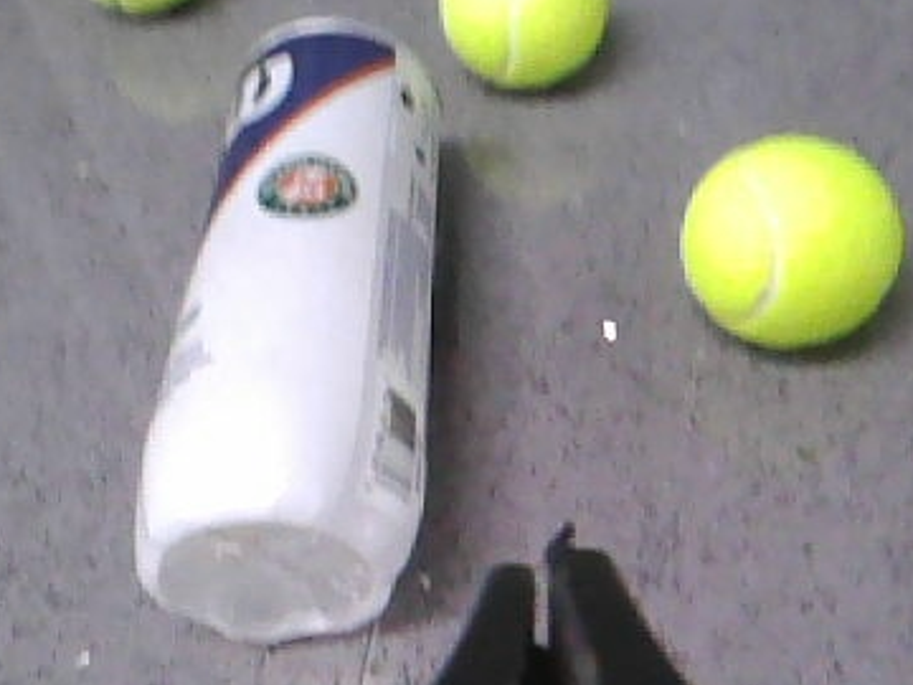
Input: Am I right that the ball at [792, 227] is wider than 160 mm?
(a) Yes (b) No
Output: (b) No
